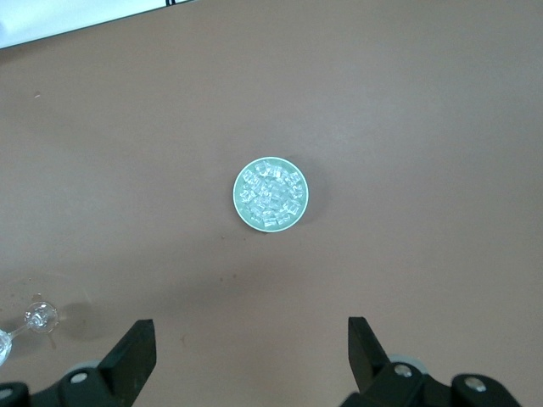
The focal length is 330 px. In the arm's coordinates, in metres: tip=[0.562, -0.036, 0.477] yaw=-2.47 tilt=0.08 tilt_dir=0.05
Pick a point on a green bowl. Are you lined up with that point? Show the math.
Green bowl: pixel (243, 212)
Spot straight below the gripper: (281, 220)
Offset right in the picture ~ -0.067 m
Offset up in the picture ~ 0.016 m
Picture right, in the arm's axes = (cos(yaw), sin(yaw)) = (cos(-2.47), sin(-2.47)) = (-0.783, -0.622)
Picture up, in the arm's axes = (-sin(yaw), cos(yaw)) = (0.622, -0.783)
Move = offset right * picture right + offset up * picture up = -0.067 * (-0.783, -0.622) + 0.016 * (0.622, -0.783) = (0.062, 0.029) m
Goal = tip + move = (0.562, -0.036) + (0.062, 0.029) = (0.624, -0.007) m
Length of the move = sqrt(0.062**2 + 0.029**2) = 0.068 m
Lined up (within 0.02 m)? 0.068 >= 0.02, so no
